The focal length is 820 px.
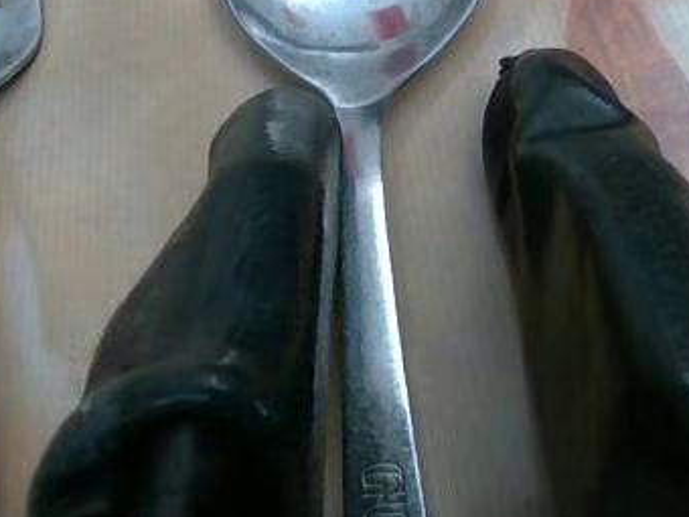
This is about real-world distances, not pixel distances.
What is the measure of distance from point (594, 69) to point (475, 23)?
21mm

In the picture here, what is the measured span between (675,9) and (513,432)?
57mm

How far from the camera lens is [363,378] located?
0.091 meters

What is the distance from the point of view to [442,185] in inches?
3.99

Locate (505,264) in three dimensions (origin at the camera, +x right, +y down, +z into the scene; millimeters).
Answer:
(19, 1, 96)

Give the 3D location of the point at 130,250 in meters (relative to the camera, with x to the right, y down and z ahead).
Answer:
(-0.027, -0.001, 0.104)

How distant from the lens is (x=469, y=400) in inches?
3.49

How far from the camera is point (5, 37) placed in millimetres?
117

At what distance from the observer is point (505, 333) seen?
0.092 meters

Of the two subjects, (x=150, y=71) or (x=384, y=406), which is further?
(x=150, y=71)

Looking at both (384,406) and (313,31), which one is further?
(313,31)

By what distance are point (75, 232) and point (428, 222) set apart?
0.045 meters

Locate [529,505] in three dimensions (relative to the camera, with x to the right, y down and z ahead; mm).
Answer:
(19, 25, 84)

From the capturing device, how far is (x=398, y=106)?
0.349ft

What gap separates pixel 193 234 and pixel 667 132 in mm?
57

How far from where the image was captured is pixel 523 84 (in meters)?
0.091

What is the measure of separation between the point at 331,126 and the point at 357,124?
0.44 inches

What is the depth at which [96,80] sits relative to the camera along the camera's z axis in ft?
0.372

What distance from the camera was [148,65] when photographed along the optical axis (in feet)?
0.368
